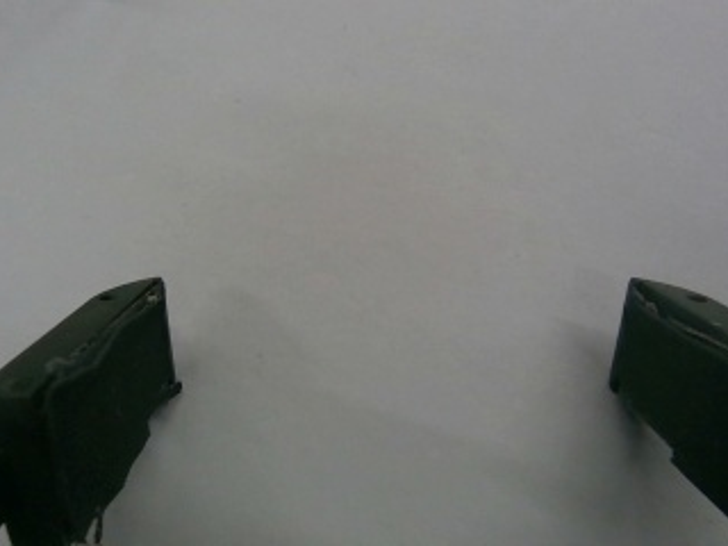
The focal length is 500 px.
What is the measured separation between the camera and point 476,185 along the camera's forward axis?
12.4cm

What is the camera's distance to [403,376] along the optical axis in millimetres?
103

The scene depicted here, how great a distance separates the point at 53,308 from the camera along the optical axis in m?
0.11

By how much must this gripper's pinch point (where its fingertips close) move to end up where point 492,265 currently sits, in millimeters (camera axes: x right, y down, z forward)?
(24, -8, 2)

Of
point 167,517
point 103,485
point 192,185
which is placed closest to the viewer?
point 103,485

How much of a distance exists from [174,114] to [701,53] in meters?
0.15

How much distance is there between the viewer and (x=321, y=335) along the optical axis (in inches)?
4.17

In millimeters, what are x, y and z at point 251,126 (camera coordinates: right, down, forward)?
(-30, -39, 130)

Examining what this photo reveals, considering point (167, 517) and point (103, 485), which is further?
point (167, 517)

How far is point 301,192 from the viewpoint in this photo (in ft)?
0.40

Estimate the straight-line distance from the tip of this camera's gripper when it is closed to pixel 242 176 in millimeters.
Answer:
48

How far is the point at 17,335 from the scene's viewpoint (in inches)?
4.06

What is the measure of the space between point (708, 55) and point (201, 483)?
17.8cm

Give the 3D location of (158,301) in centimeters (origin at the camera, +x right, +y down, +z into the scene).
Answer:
(-3.3, 0.5, 7.9)

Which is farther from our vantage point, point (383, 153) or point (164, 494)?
point (383, 153)

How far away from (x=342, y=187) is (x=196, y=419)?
6.3cm

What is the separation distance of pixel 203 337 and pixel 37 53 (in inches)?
4.12

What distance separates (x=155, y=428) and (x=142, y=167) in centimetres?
6.5

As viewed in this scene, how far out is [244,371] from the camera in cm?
10.2

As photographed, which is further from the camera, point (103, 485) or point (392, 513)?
point (392, 513)

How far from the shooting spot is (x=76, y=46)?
0.14 m

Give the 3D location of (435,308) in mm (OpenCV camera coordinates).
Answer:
(16, 8, 109)

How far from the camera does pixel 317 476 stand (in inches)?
3.70

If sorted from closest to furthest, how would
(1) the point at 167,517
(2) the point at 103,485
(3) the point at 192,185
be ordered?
(2) the point at 103,485, (1) the point at 167,517, (3) the point at 192,185

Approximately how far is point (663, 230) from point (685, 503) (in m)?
0.06

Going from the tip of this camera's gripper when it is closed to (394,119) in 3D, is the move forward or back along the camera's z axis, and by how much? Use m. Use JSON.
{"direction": "forward", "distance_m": 0.020}

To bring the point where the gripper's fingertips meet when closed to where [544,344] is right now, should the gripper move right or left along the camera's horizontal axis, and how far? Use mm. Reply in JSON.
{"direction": "right", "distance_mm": 33}
